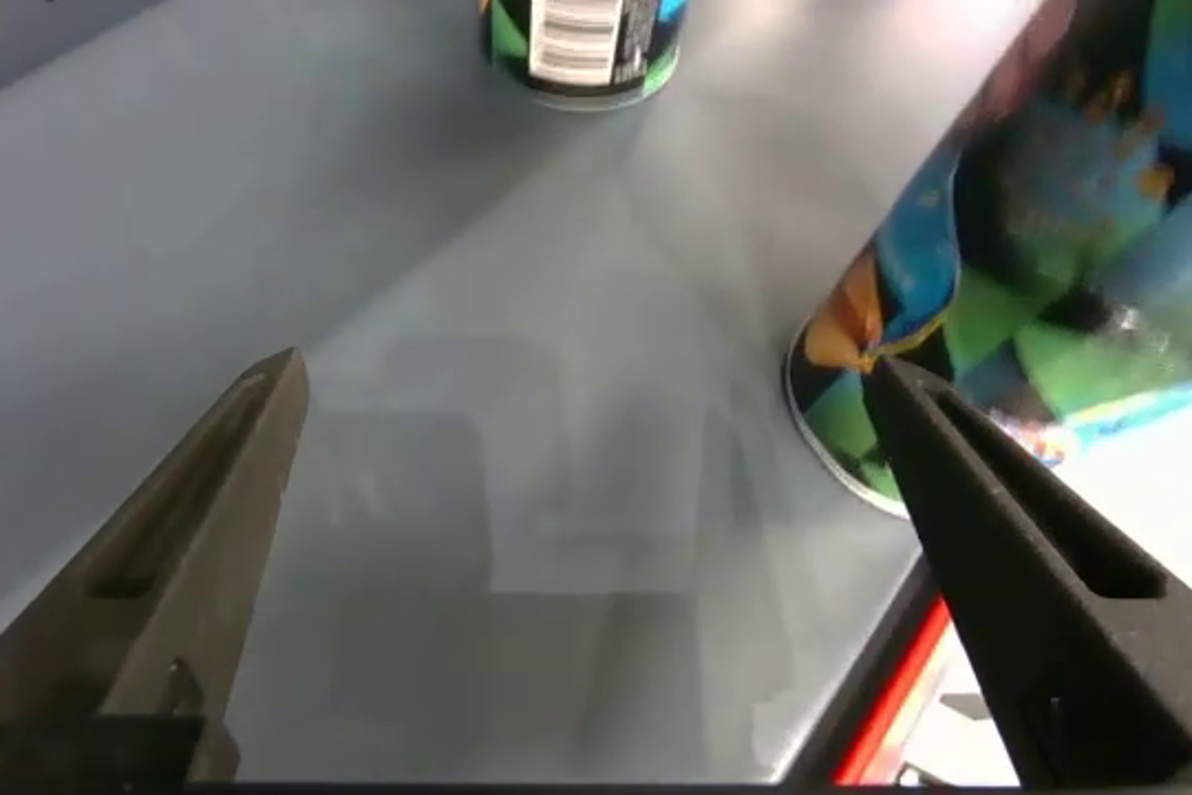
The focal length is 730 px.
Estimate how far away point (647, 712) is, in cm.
15.1
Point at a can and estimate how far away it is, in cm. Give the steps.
Position in the image: (590, 51)
Edge pixels: (484, 55), (678, 55)
Apparent span = 678 − 484 = 194 px
True span ≈ 6.0 cm
Depth = focal length × true span ÷ apparent span = 730 × 6.0 ÷ 194 = 22.6 cm
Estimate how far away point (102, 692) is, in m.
0.068
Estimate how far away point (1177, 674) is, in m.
0.073
